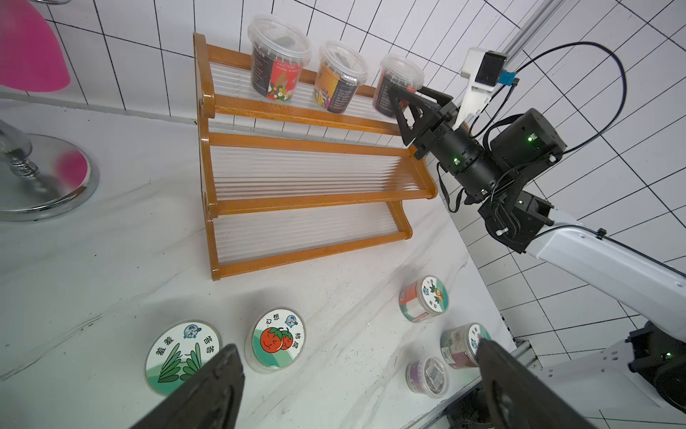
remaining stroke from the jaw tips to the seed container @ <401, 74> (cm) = 32.5
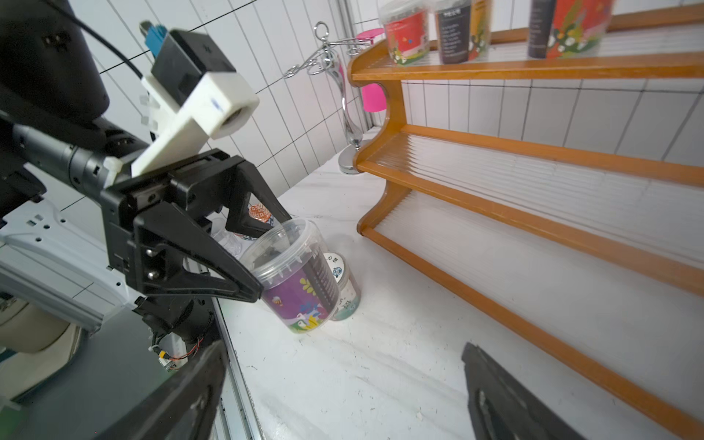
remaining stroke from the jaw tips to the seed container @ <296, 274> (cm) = 6.1
